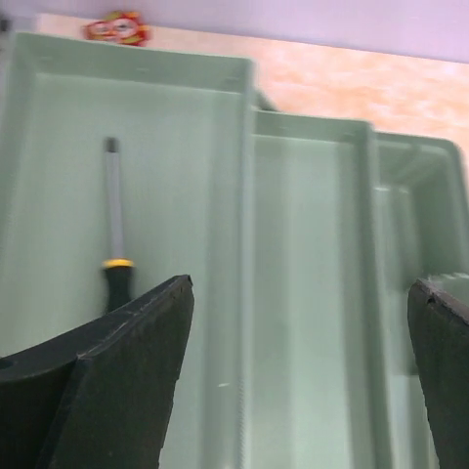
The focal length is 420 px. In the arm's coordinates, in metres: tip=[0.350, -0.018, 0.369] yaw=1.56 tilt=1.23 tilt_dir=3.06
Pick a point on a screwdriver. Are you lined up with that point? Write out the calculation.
Screwdriver: pixel (117, 268)
Where the gripper would land if it went straight down: (251, 339)
Error right in the picture ~ -0.090 m
Error up in the picture ~ 0.041 m
Picture right, in the arm's axes = (cos(yaw), sin(yaw)) = (cos(1.56), sin(1.56)) = (0.011, 1.000)
Picture up, in the arm's axes = (-sin(yaw), cos(yaw)) = (-1.000, 0.011)
Move = error right * picture right + error up * picture up = -0.090 * (0.011, 1.000) + 0.041 * (-1.000, 0.011) = (-0.042, -0.090) m
New position = tip + move = (0.350, -0.018) + (-0.042, -0.090) = (0.308, -0.108) m
Distance to move = sqrt((-0.042)**2 + (-0.090)**2) = 0.099 m
Lined up (within 0.02 m)? 0.099 >= 0.02, so no
